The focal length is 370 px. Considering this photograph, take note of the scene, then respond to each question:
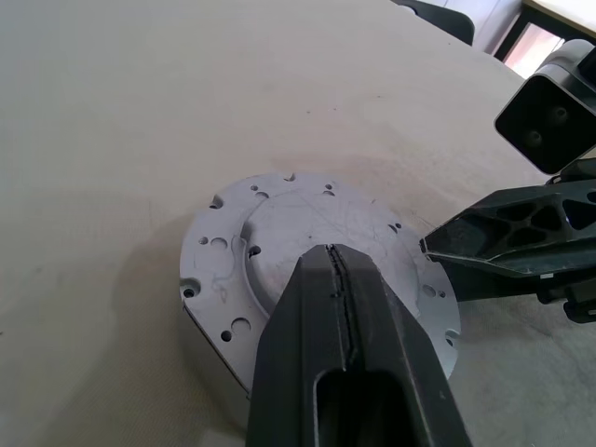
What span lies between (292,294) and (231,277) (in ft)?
0.119

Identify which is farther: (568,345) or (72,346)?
(568,345)

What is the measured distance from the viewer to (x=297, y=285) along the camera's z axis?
75mm

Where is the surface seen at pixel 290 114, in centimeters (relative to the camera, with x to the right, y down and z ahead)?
(-0.5, -7.1, 23.5)

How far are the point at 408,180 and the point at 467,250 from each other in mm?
117

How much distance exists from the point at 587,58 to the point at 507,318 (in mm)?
115

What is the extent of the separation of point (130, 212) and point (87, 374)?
2.55 inches

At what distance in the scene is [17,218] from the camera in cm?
13.0

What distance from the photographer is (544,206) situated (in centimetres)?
11.3

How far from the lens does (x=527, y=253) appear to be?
110 millimetres

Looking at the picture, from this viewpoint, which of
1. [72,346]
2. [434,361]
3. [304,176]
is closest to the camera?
[434,361]

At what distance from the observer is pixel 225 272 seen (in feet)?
0.343

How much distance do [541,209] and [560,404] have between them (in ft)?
0.282

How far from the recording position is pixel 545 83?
150 millimetres

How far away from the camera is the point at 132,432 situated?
0.097 meters

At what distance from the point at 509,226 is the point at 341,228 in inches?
2.09

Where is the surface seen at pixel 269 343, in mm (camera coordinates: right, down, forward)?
(-5, 20, 63)

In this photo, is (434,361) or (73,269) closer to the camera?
(434,361)

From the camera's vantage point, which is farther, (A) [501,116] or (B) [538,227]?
(A) [501,116]

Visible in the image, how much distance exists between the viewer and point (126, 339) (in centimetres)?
11.2

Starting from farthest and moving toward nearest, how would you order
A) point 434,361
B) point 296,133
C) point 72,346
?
point 296,133
point 72,346
point 434,361

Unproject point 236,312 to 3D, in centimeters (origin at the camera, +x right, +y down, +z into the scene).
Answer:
(-1.6, 2.3, 9.6)

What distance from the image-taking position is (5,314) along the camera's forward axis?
0.107 m
